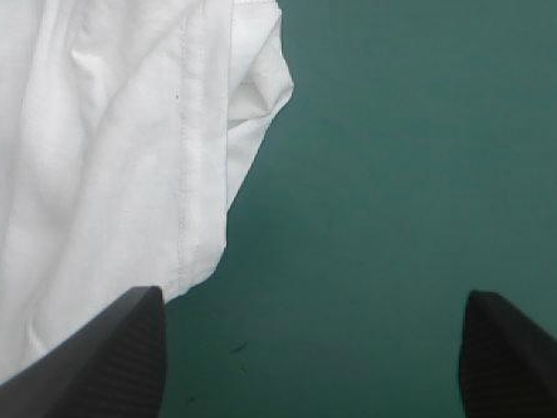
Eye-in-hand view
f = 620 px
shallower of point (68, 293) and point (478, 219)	point (68, 293)
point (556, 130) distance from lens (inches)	12.5
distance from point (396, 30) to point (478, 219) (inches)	4.1
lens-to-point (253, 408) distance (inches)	11.9
